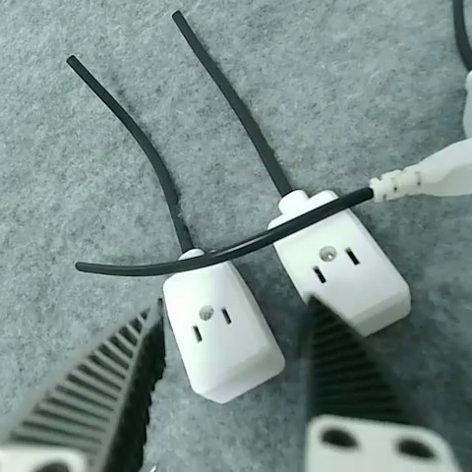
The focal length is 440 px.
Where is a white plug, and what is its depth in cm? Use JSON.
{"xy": [230, 353], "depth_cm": 14.6}
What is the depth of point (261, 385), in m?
0.161
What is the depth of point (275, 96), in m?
0.204
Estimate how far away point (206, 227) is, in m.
0.193
